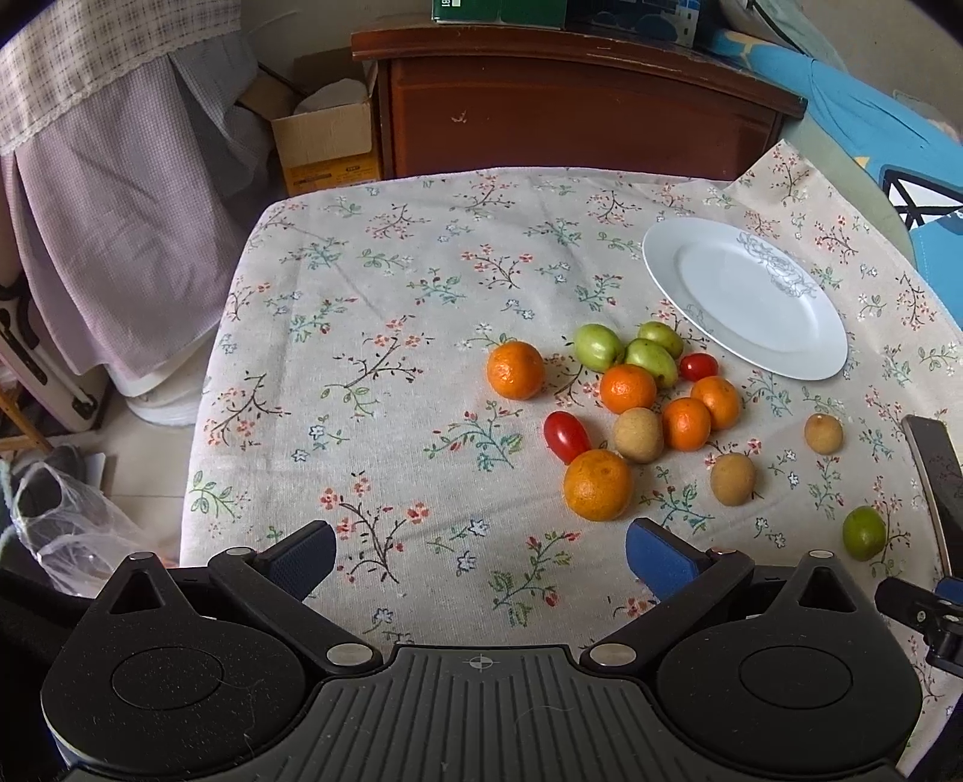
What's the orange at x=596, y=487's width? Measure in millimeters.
Roughly 33 millimeters

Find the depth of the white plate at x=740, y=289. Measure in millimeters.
Roughly 334 millimeters

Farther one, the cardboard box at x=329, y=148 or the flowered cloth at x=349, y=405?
The cardboard box

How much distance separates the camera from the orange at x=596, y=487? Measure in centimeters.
Roughly 19.8 centimeters

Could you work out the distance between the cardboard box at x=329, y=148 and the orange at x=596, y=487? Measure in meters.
Roughly 0.511 meters

